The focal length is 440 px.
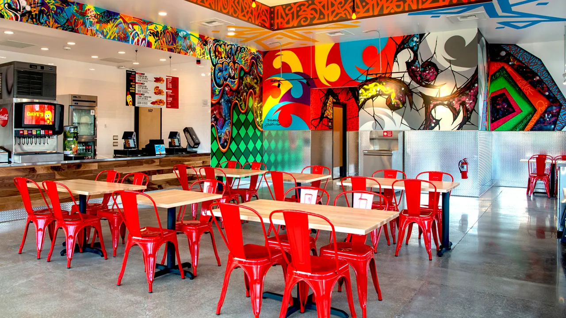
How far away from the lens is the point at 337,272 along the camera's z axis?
3.04m

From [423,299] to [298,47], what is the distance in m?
8.66

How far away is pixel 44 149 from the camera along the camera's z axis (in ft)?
23.4

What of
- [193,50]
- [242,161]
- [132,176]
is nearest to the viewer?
[132,176]

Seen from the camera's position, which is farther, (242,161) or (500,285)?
(242,161)

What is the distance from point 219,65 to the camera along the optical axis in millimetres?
10398

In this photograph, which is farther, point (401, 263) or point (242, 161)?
point (242, 161)

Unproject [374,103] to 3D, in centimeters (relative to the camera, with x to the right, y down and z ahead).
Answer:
(218, -132, 1047)

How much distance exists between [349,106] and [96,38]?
8192 millimetres

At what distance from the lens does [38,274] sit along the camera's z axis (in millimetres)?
4379

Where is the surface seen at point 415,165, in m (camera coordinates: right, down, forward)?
(3.11, 0.16, 10.38)

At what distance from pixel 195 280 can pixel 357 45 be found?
25.7 feet

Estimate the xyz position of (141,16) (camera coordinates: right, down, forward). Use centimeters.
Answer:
(-260, -262, 812)

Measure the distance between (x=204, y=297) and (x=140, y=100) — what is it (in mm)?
5789

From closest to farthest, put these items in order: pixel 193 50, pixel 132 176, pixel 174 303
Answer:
pixel 174 303 → pixel 132 176 → pixel 193 50

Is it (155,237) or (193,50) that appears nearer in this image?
(155,237)

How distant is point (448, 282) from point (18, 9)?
6.78 meters

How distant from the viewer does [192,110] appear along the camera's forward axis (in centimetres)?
1031

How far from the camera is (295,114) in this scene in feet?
38.3

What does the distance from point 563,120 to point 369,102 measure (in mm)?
4681

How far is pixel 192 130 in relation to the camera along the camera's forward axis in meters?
10.2

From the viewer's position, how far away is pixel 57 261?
481 cm

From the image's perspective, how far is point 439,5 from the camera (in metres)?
7.75
